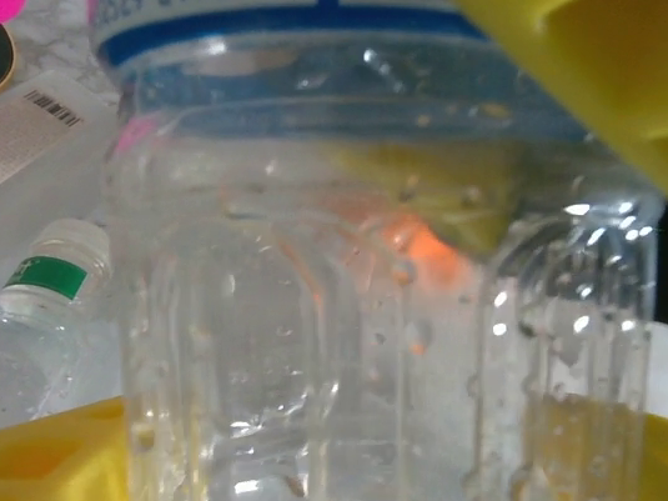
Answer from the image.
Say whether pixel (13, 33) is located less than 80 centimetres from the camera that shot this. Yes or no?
yes
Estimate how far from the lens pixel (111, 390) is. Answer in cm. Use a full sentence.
The estimated depth of pixel (111, 390) from the camera is 26.6 centimetres.
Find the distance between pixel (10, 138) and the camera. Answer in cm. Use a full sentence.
The camera is separated from pixel (10, 138) by 25.5 centimetres.
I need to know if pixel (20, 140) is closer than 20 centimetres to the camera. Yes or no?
no
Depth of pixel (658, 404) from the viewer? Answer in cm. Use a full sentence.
The camera depth at pixel (658, 404) is 57.5 centimetres.
